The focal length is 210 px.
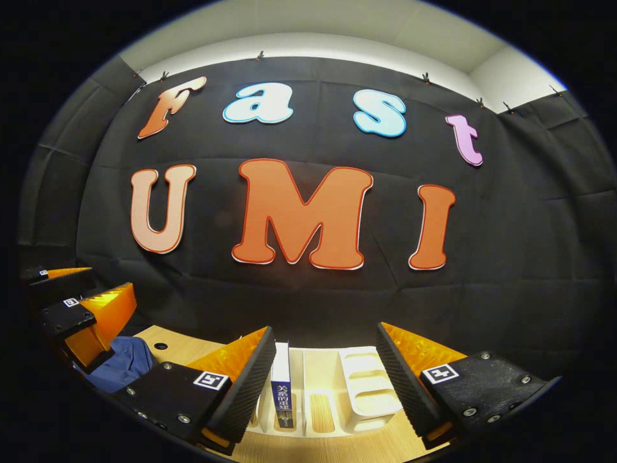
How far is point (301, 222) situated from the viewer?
51.1 cm

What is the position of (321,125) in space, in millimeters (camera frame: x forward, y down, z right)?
(527, -338, 34)

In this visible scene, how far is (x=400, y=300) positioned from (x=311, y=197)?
425 mm

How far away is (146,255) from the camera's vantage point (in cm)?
51.0

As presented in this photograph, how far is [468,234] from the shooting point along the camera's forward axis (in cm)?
58.7

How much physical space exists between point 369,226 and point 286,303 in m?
0.32

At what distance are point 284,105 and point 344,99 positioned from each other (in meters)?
0.19

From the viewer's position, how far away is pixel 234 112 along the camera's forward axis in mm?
516

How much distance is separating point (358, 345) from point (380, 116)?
32.07 inches

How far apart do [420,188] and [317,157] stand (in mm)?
313

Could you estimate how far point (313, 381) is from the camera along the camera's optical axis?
1.179ft

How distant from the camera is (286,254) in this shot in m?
0.52

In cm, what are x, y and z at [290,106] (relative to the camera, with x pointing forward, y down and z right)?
(52.6, -42.3, -5.2)

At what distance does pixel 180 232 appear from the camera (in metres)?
0.50

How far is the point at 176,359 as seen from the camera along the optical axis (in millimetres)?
423

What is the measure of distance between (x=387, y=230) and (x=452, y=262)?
0.936 feet

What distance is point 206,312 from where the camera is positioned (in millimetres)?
533

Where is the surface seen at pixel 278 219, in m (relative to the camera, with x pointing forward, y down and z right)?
(0.507, -0.034, -0.071)
